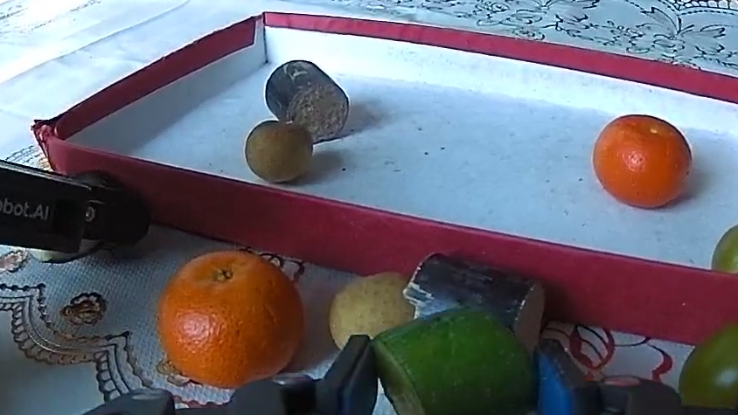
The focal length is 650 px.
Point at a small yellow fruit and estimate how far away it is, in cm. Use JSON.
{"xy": [368, 307], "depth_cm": 18.7}
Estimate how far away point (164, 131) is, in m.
0.32
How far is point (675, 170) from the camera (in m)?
0.26
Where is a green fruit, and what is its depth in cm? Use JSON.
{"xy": [735, 364], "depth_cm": 16.3}
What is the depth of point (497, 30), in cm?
49.3
